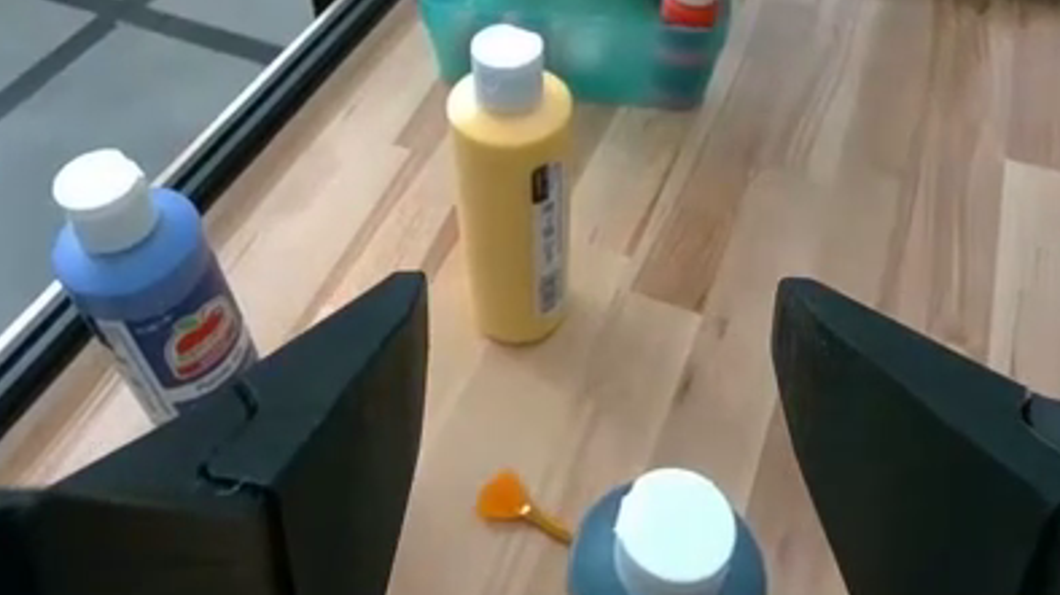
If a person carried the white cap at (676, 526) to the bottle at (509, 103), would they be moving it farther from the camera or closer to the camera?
farther
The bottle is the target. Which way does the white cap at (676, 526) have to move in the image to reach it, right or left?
left
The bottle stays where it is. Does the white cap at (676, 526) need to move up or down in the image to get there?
up
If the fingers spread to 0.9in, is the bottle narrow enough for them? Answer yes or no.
no
